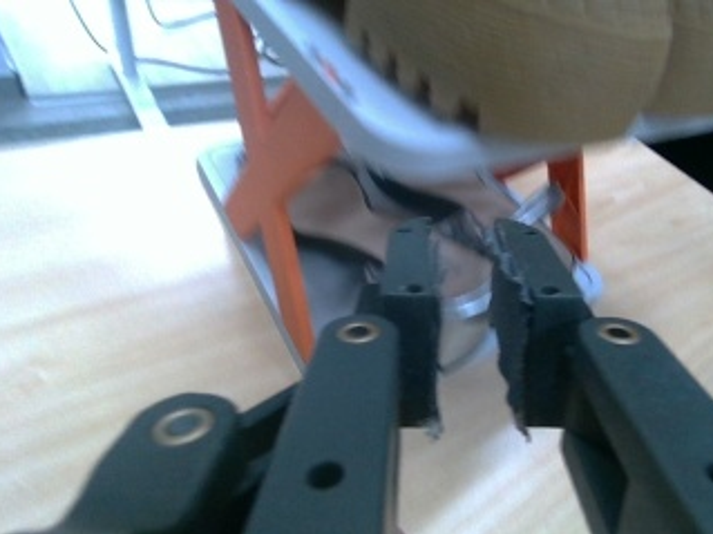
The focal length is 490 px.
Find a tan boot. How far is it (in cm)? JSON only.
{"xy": [535, 70], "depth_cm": 14.7}
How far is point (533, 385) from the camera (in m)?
0.087
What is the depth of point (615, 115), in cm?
17.0
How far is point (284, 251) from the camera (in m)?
0.249
